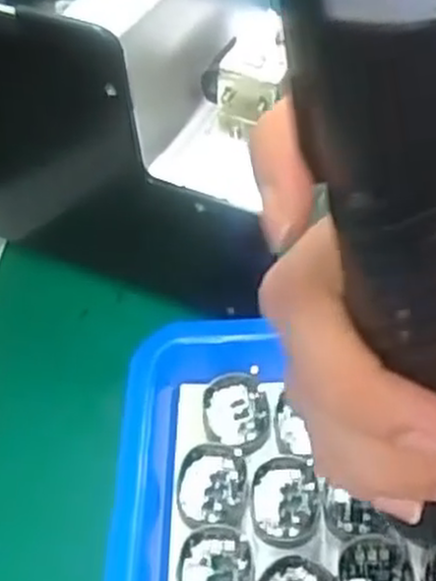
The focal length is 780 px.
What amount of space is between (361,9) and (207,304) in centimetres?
23.6

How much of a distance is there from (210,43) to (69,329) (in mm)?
147

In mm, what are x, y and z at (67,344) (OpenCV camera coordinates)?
(-68, 23, 368)

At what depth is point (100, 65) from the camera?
0.257 metres

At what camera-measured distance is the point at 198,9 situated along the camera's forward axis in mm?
302

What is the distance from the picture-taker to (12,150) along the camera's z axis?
1.245ft

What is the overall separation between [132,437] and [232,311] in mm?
66

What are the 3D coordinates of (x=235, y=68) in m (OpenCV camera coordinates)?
(0.007, -0.088, 0.296)

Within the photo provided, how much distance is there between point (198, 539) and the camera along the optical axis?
27.9 centimetres

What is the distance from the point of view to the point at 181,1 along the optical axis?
29.2 centimetres

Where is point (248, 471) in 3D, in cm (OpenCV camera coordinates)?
(1.1, 6.3, 29.3)

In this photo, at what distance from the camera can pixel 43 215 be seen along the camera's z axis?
40.0 cm

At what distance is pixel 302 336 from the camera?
6.94 inches

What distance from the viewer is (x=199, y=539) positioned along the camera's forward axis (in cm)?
27.9

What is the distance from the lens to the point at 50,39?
0.265 metres

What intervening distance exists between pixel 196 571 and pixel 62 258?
6.31 inches
